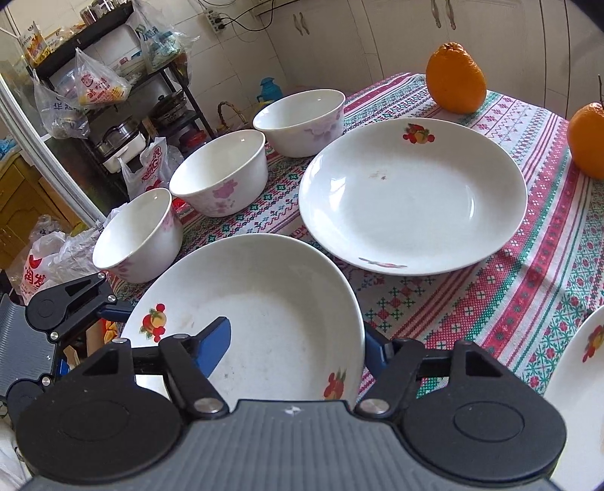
Input: Looking at this photo, what's the depth of the spot at pixel [463, 118]? Answer in a sentence.
Output: From the viewpoint of this photo, the spot at pixel [463, 118] is 27.2 centimeters away.
Input: In this picture, how far from the camera is the spot at pixel [381, 176]? Answer in a sentence.
Output: The spot at pixel [381, 176] sits 24.2 centimeters from the camera.
Input: the spot at pixel [288, 25] further from lens than the spot at pixel [162, 252]
Answer yes or no.
Output: Yes
Input: How far does the spot at pixel [282, 125] lie from the point of view of this shot? Answer in a sentence.
Output: The spot at pixel [282, 125] appears at a camera distance of 32.5 centimeters.
Input: Please compute the straight-line distance between the spot at pixel [162, 252] and the spot at pixel [288, 264]. Answer in a sentence.
Output: The actual distance between the spot at pixel [162, 252] and the spot at pixel [288, 264] is close to 14.0 centimeters.
Input: distance from camera to the spot at pixel [288, 264]? Answer in a sentence.
Output: The depth at the spot at pixel [288, 264] is 17.1 centimeters.
